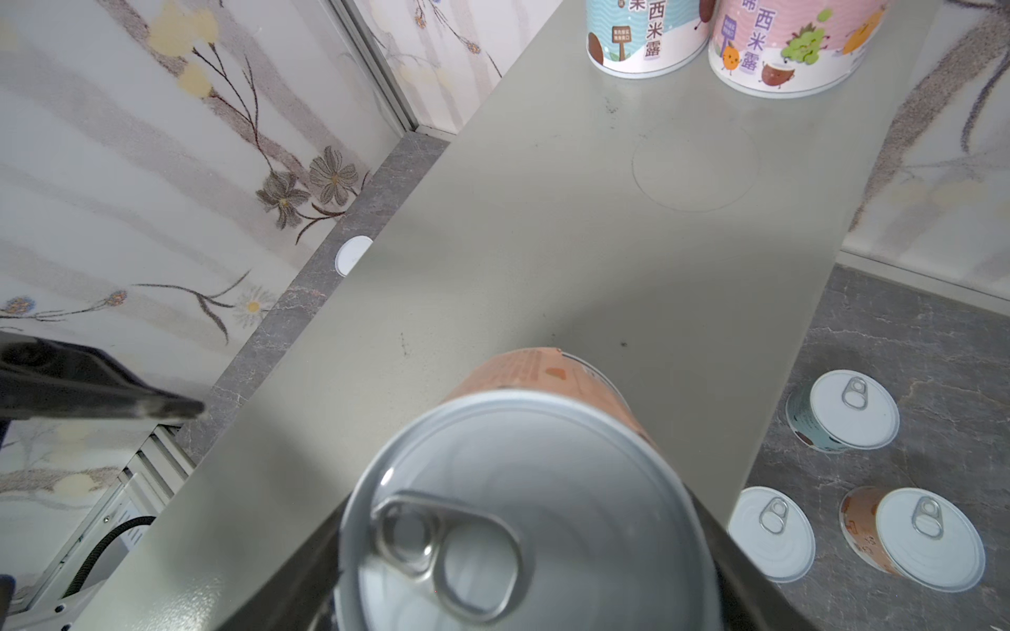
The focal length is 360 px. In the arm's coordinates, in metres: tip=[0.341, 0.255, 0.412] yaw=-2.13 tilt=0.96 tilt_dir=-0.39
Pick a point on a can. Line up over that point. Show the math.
Can: at (906, 531)
Spot straight below the gripper: (546, 503)
Error right in the picture ≈ 0.282 m
Error up in the picture ≈ -0.026 m
Picture right, in the arm's axes = (cos(yaw), sin(yaw)) = (cos(-2.13), sin(-2.13)) = (-0.531, -0.848)
Picture up, in the arm's axes = (-sin(yaw), cos(yaw)) = (0.848, -0.531)
Move = error right · picture right + error up · picture up = 0.282 · (-0.531, -0.848) + (-0.026) · (0.848, -0.531) = (-0.172, -0.225) m
New position = tip + move = (0.341, 0.255) + (-0.172, -0.225) = (0.169, 0.030) m
Length of the move = √((-0.172)² + (-0.225)²) = 0.283 m
Lined up to begin with (within 0.02 m)? 0.283 ≥ 0.02, so no
